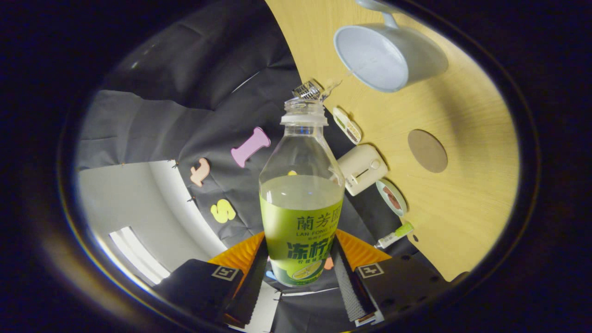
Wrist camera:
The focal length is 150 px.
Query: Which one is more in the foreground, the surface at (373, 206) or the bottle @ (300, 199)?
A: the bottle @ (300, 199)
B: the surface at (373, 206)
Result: A
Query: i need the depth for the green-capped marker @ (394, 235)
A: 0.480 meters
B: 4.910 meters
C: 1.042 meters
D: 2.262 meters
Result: A
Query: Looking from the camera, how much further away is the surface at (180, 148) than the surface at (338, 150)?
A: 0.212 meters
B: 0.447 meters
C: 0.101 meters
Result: A
